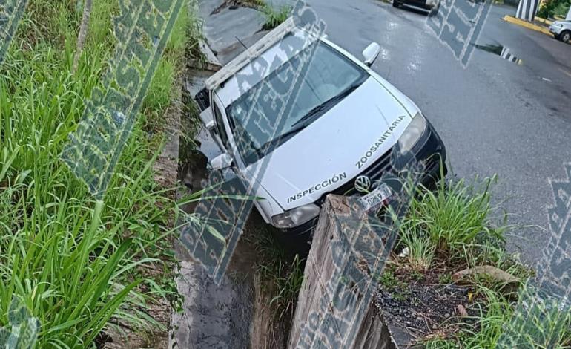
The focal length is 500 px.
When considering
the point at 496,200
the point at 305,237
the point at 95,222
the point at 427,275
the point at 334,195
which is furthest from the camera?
the point at 496,200

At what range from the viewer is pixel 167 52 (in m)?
6.02

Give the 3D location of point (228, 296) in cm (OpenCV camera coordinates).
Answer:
(-51, 109, 446)

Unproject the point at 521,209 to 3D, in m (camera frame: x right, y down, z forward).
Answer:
(2.37, 0.35, 5.00)

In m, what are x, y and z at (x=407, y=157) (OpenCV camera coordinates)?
(1.02, -0.15, 4.18)

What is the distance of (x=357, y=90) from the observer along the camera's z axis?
468cm

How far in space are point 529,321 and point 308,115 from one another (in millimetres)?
2807

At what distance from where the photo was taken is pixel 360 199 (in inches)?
149

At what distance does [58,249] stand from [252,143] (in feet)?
8.53

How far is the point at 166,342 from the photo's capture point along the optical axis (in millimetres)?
2338

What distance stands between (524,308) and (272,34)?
382cm

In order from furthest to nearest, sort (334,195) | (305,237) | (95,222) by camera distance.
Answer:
1. (305,237)
2. (334,195)
3. (95,222)

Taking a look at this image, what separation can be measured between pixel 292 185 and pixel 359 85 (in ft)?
4.24

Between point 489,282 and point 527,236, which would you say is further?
point 527,236

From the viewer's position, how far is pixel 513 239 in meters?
4.16

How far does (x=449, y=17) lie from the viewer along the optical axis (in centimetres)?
1264

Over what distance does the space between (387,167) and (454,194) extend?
4.24 ft

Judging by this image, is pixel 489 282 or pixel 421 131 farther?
pixel 421 131

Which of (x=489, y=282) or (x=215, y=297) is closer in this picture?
(x=489, y=282)

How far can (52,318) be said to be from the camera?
1.88 meters

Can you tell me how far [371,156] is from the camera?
4.08 m

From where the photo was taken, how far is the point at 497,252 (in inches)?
103

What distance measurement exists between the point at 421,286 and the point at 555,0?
19505 millimetres
